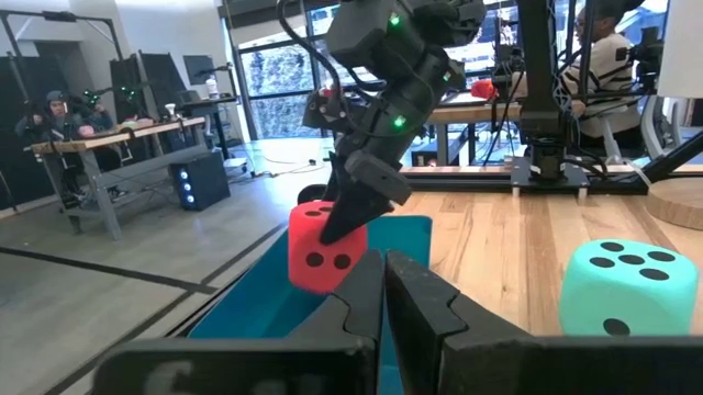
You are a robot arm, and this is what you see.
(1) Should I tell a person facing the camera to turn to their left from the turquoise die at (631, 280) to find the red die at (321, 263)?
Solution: no
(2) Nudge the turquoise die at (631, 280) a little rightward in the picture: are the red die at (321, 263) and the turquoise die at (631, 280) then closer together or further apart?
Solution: further apart
